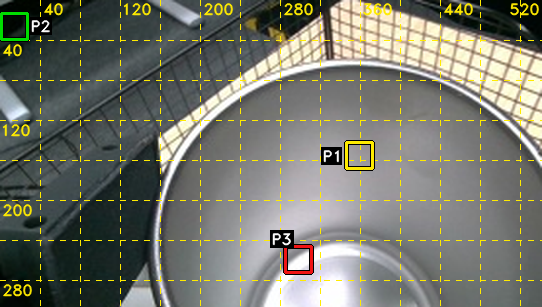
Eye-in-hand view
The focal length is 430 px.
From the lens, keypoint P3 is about 118 millimeters away.
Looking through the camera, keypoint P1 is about 111 millimeters away.
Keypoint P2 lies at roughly 2092 millimeters from the camera.
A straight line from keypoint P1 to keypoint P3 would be 33 millimeters long.
